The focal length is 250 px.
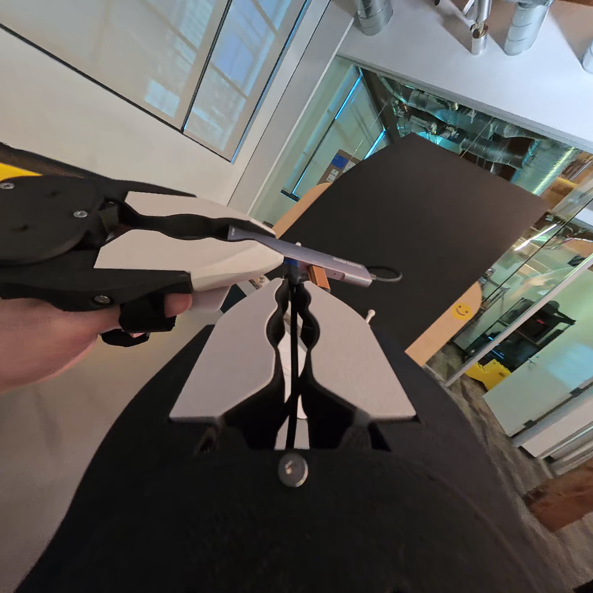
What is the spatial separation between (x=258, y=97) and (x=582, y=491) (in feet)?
15.651

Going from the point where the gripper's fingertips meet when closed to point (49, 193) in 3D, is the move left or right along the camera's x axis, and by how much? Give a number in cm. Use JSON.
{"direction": "left", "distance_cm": 12.7}

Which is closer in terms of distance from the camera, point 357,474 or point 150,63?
point 357,474

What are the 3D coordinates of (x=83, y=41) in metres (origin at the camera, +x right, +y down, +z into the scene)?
(-1.586, -1.902, 1.853)

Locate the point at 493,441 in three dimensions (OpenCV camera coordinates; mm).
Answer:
(2187, 1617, 2768)

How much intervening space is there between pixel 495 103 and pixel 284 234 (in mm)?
2820

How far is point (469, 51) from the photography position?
7.185 ft

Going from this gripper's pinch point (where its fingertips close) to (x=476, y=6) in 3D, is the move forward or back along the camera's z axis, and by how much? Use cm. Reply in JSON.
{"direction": "forward", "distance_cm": 168.5}

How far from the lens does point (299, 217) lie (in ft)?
1.515

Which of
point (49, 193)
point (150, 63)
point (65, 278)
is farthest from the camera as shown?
point (150, 63)

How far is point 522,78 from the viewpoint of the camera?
2014 mm

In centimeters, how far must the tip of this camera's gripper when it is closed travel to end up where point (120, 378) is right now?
29.1

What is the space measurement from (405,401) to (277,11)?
3866 millimetres

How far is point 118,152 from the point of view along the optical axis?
7.774ft

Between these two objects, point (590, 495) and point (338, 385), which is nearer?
point (338, 385)

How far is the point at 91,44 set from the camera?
1.893 meters

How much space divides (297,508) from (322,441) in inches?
12.84

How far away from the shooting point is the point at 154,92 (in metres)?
2.323

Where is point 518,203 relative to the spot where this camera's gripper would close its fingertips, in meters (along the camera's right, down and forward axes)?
(0.367, -0.147, 0.264)

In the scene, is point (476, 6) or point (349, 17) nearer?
point (476, 6)

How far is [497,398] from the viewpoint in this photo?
376.7cm

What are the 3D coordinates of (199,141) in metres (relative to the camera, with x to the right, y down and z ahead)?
(-1.116, -1.784, 2.859)

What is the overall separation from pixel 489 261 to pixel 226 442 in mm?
432

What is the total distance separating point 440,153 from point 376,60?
310.9 centimetres

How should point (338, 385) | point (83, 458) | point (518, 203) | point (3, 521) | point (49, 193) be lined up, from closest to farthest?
point (338, 385) < point (49, 193) < point (3, 521) < point (83, 458) < point (518, 203)

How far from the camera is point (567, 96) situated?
1.886 meters

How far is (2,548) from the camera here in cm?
17.3
